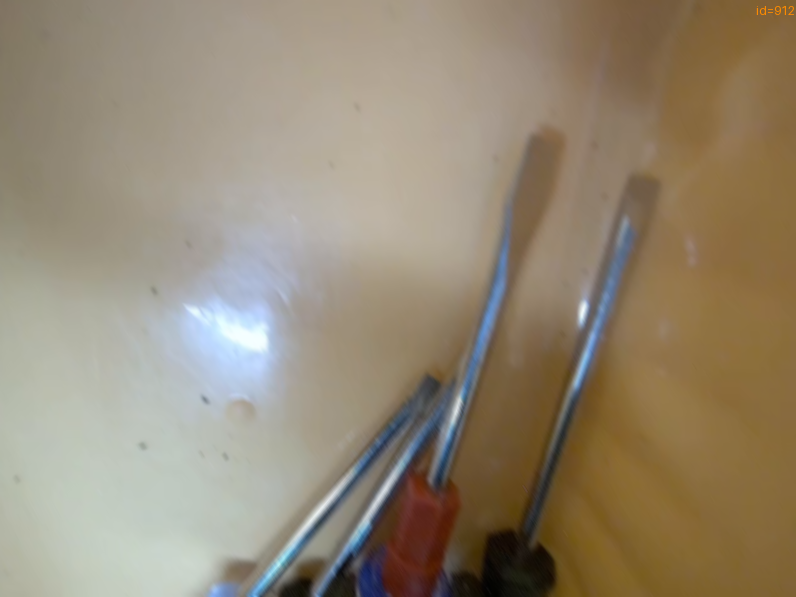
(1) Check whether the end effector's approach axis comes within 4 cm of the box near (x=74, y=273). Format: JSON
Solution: {"result": false}
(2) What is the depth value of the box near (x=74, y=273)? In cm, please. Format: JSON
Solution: {"result_cm": 8.4}
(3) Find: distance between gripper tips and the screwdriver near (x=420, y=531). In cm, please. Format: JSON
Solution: {"result_cm": 1.7}
